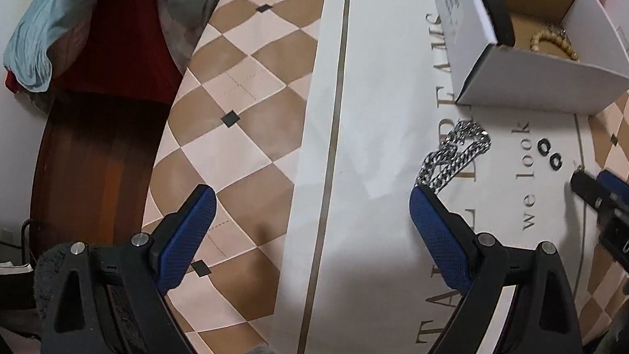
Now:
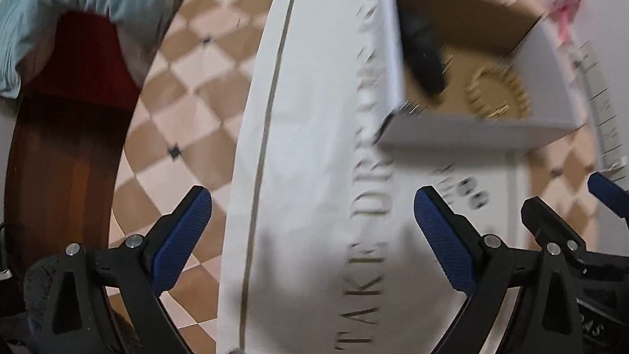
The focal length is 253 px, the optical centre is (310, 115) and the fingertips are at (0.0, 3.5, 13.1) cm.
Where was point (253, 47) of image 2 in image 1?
[315, 10]
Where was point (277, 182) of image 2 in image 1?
[353, 146]
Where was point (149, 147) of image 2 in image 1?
[198, 117]
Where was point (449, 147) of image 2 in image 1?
[525, 106]
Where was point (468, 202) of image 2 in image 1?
[545, 164]
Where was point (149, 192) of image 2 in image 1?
[197, 165]
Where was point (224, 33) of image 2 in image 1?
out of view
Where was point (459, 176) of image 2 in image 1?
[534, 137]
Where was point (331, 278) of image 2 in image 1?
[417, 255]
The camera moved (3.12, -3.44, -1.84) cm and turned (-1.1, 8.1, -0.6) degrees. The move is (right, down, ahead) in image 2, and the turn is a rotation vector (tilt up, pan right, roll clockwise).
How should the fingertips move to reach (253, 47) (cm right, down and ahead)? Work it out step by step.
In image 1: (315, 10)
Lens distortion: small
With the camera's turn undone = (315, 10) rotated by (1.1, -8.1, 0.6) degrees = (280, 3)
Shift in y = 3 − 47 = -44 px
Pixels from centre = 3 − 115 = -112 px
Depth = (focal length × move down − pixels from centre × move ahead) / shift = (253 × (-3.44) − (-112) × (-1.84)) / (-44) = (-870.32 − 206.08) / (-44) = -1076.4 / (-44) = 24.5 cm
Right of the camera ≈ -5.8 cm
Down from the camera ≈ -6.9 cm
From the fingertips = (right, down, depth) − fingertips = (-5.8, -6.9, 24.5) − (0.0, 3.5, 13.1) = (-5.8, -10.4, 11.4) cm
If I closed now, would that point be between the fingertips? no
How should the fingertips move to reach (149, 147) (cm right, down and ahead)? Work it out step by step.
In image 1: (198, 117)
Lens distortion: too large to triangulate
Depth by eye ≈ 20.4 cm
Right of the camera ≈ -15.4 cm
Down from the camera ≈ 3.1 cm
From the fingertips = (right, down, depth) − fingertips = (-15.4, 3.1, 20.4) − (0.0, 3.5, 13.1) = (-15.4, -0.4, 7.3) cm
If I closed now, would that point be between the fingertips? no
